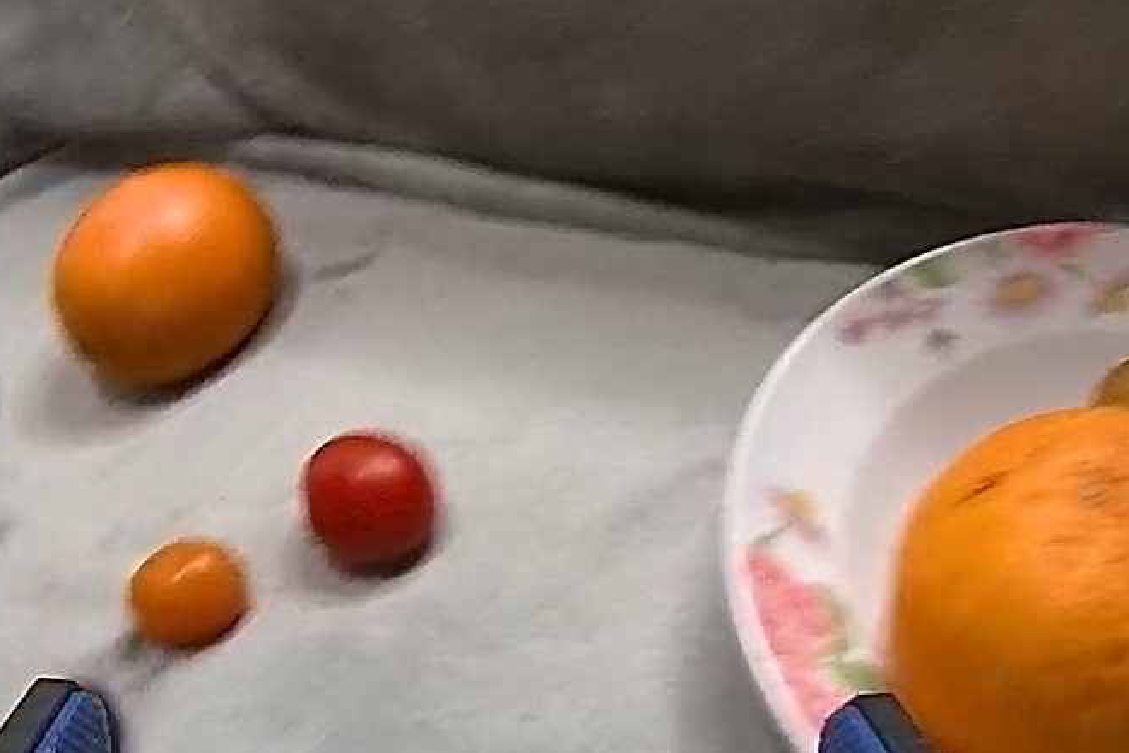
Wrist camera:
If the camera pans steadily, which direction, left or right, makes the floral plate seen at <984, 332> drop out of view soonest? left
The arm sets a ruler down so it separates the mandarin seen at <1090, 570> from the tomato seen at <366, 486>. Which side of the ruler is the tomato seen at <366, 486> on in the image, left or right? left
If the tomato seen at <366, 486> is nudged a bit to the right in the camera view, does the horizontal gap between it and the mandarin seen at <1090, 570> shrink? yes
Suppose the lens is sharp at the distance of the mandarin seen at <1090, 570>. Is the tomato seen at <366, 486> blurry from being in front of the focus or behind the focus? behind the focus
